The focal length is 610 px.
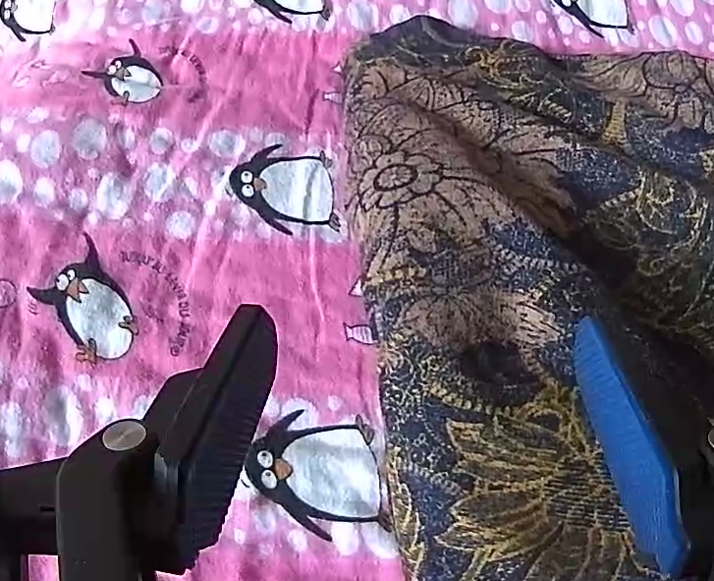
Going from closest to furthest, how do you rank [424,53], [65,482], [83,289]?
[65,482] < [83,289] < [424,53]

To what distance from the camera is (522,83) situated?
0.27 meters

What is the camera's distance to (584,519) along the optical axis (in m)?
0.18

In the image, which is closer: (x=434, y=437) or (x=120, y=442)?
(x=120, y=442)

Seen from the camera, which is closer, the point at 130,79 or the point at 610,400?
the point at 610,400

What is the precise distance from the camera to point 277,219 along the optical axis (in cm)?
27.8

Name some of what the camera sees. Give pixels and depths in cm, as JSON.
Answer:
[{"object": "patterned garment", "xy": [587, 242], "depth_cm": 22.5}]

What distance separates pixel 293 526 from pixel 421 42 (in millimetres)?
240

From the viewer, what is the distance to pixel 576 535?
176 mm

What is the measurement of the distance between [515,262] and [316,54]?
0.625ft

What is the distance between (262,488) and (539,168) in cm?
17.3

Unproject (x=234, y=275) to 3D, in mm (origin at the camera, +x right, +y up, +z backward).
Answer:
(-54, 5, -263)

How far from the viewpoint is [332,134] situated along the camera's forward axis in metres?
0.31

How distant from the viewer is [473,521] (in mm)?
176

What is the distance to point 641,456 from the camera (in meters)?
0.08

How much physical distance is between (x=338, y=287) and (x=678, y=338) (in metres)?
0.14

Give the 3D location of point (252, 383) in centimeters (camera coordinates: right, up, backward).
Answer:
(-1.9, -1.7, -10.6)

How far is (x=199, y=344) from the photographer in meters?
0.25
